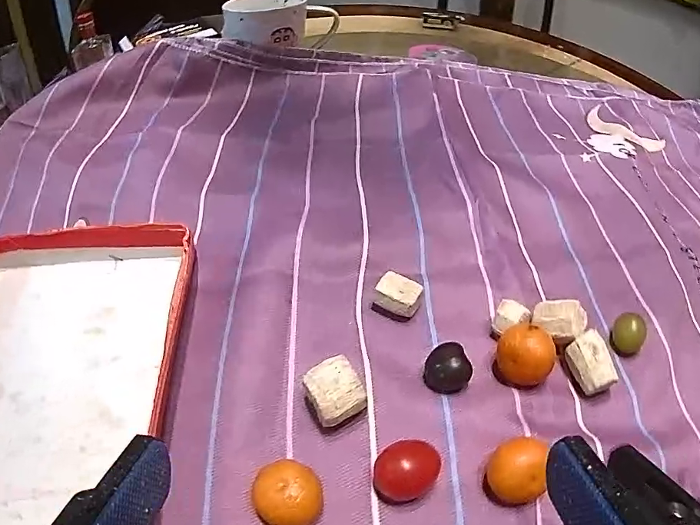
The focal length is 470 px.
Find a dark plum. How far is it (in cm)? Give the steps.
Location: (447, 366)
Endpoints: (435, 347), (457, 393)
Size in the image = sqrt((457 - 435)^2 + (393 - 347)^2) = 51 px
Physical size: about 2.9 cm
Distance = focal length * physical size / size in the image = 470 * 2.9 / 51 = 26.7 cm
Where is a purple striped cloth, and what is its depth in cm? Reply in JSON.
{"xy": [331, 155], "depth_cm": 41.7}
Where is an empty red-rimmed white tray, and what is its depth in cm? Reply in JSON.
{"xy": [31, 373], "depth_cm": 25.9}
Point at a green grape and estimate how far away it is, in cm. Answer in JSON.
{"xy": [628, 333], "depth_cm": 27.7}
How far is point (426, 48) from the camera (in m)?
0.613
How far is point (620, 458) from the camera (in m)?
0.149
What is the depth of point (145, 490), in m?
0.098
